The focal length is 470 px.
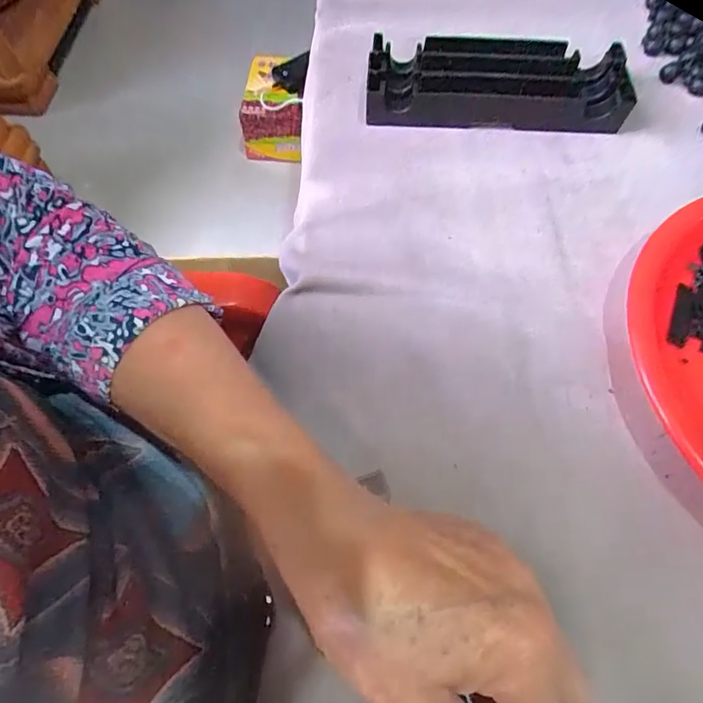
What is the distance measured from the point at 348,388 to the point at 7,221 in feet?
0.603

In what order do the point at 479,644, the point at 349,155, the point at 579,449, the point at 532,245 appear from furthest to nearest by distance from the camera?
the point at 349,155 → the point at 532,245 → the point at 579,449 → the point at 479,644

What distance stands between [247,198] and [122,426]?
1.124m

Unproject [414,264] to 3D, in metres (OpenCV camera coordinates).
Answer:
(0.041, -0.056, 0.307)

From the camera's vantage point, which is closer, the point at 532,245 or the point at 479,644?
the point at 479,644

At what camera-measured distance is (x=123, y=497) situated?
0.243 meters

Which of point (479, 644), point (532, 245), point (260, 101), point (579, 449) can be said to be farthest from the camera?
point (260, 101)

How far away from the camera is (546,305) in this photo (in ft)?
0.976

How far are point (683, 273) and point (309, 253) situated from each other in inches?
9.40

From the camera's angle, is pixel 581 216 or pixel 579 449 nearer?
pixel 579 449

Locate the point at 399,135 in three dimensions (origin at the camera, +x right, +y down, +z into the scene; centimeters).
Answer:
(3.8, -17.2, 37.7)

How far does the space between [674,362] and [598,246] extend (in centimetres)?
9.1

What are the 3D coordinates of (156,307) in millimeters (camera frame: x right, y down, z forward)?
(-88, -20, 213)

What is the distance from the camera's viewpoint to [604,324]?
290mm

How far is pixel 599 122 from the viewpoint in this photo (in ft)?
1.210

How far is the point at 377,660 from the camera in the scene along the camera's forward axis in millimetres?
153

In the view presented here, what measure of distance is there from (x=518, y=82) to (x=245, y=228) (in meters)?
1.145

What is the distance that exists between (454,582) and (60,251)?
22.1 centimetres

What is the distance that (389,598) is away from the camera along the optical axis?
153mm

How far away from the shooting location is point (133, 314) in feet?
0.689

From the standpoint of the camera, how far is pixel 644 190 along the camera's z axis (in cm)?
34.0

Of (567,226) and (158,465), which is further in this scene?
(567,226)

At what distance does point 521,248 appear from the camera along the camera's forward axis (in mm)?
323
